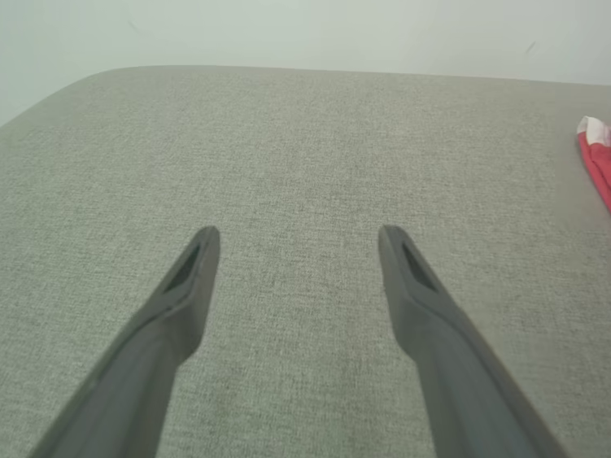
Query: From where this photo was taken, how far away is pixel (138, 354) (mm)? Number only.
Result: 74
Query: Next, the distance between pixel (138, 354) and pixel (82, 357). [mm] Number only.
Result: 144
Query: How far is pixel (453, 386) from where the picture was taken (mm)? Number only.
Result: 71
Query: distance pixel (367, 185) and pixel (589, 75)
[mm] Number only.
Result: 549
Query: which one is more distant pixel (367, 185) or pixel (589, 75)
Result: pixel (589, 75)
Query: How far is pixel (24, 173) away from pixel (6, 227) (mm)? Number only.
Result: 67
